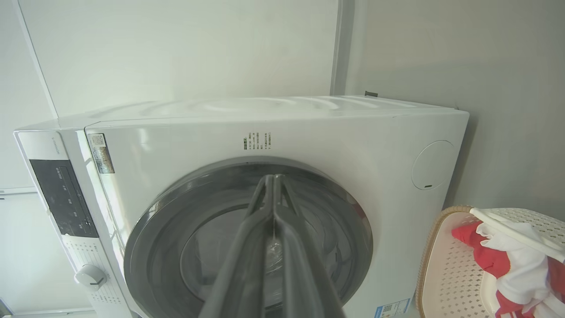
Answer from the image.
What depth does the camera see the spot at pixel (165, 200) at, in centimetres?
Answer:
38.0 cm.
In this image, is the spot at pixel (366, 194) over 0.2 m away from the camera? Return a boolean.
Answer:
True
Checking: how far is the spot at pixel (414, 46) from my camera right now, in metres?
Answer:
0.604 m.
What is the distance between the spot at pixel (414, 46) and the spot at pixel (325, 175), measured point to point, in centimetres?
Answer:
51.2 cm.
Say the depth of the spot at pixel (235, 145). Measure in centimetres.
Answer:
38.7 cm.
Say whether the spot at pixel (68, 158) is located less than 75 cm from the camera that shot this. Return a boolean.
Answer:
True
